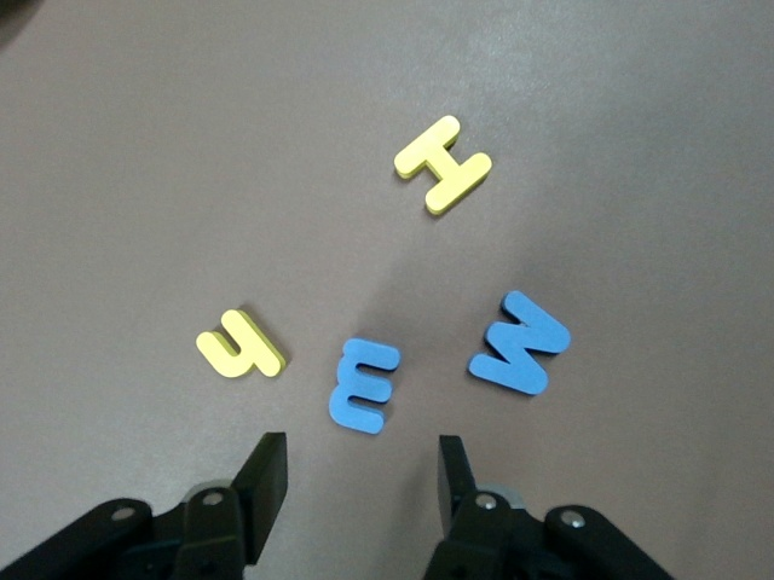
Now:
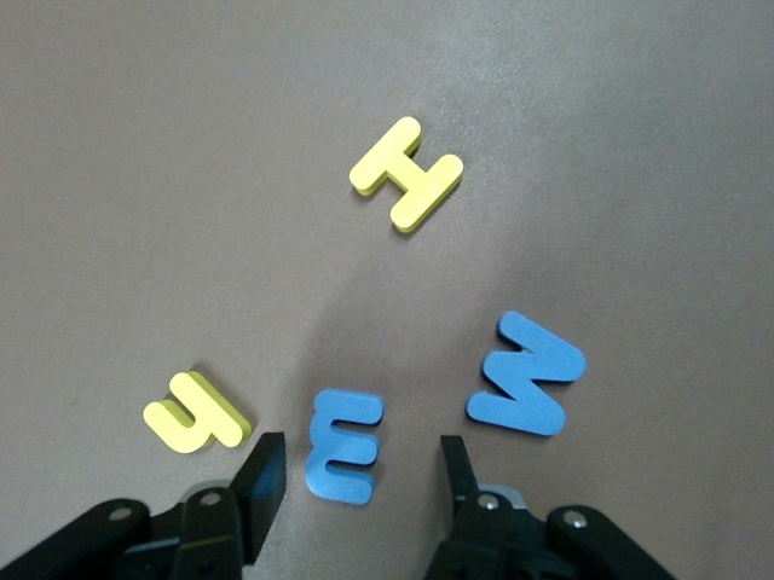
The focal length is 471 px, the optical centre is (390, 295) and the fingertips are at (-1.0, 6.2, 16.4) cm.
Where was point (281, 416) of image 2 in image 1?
[312, 356]
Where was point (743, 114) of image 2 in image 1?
[728, 150]
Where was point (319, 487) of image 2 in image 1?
[340, 416]
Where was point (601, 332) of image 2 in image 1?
[586, 317]
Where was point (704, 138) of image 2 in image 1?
[693, 166]
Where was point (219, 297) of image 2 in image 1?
[268, 250]
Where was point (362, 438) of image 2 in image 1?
[379, 380]
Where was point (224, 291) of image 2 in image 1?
[273, 245]
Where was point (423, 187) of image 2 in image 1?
[456, 178]
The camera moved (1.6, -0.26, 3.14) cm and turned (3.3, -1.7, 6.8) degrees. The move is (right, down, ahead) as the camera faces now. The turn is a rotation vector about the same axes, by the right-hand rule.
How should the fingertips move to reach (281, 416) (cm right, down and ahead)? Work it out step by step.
Same point in image 1: (312, 356)
Lens distortion: small
With the camera's turn undone = (312, 356) rotated by (-3.3, 1.7, -6.8) degrees = (335, 392)
Parallax in x = 335 - 281 = 54 px
Pixels from centre = 335 - 390 = -55 px
Depth = (focal length · move right - pixels from centre · move ahead) / parallax = (471 · 1.6 - (-55) · 3.14) / 54 = (753.6 - (-172.7)) / 54 = 926.3 / 54 = 17.2 cm
Right of the camera = (x - centre x) · depth / focal length = (281 - 390) · 17.2 / 471 = -4.0 cm
Down from the camera = (y - centre y) · depth / focal length = (416 - 295) · 17.2 / 471 = 4.4 cm
From the fingertips = (right, down, depth) - fingertips = (-4.0, 4.4, 17.2) - (-1.0, 6.2, 16.4) = (-3.0, -1.8, 0.8) cm
If I closed now, would that point be between the fingertips? maybe
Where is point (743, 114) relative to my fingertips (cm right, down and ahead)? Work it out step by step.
Same point in image 1: (728, 150)
Lens distortion: small
With the camera's turn undone = (728, 150) rotated by (-3.3, 1.7, -6.8) degrees = (725, 137)
Parallax in y = 137 - 114 = 23 px
Pixels from centre = 137 - 295 = -158 px
Depth = (focal length · move down - pixels from centre · move ahead) / parallax = (471 · (-0.26) - (-158) · 3.14) / 23 = (-122.46 - (-496.12)) / 23 = 373.66 / 23 = 16.2 cm
Right of the camera ≈ 12.3 cm
Down from the camera ≈ -6.4 cm
From the fingertips = (right, down, depth) - fingertips = (12.3, -6.4, 16.2) - (-1.0, 6.2, 16.4) = (13.3, -12.6, -0.2) cm
If I closed now, would that point be between the fingertips? no
